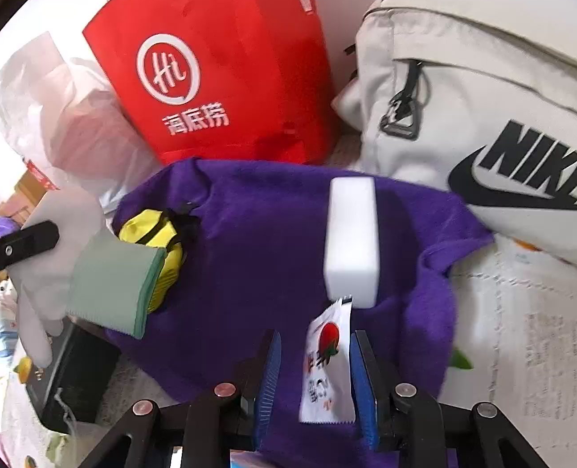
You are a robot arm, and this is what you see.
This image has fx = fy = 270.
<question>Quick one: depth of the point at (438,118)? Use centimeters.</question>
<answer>16.1 cm.</answer>
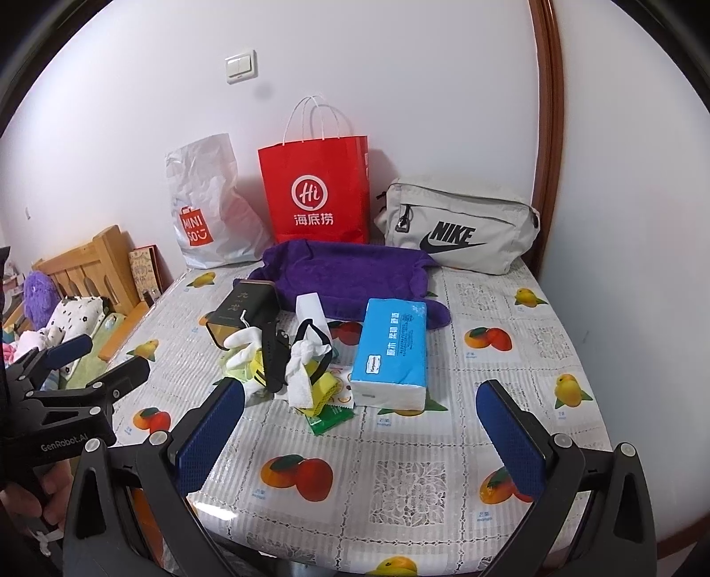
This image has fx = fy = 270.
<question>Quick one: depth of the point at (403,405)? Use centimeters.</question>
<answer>31.8 cm.</answer>
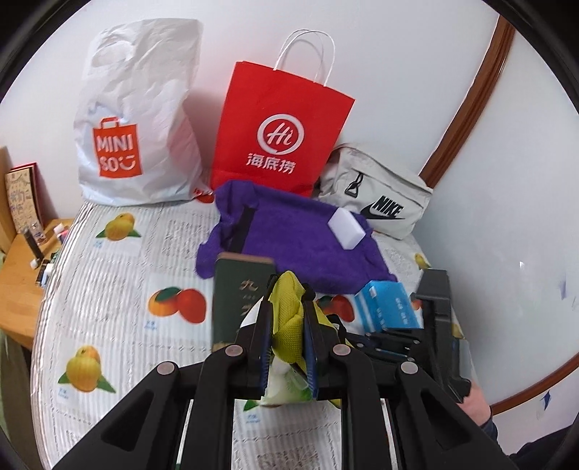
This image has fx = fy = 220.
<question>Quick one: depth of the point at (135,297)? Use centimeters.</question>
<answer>25.2 cm.</answer>
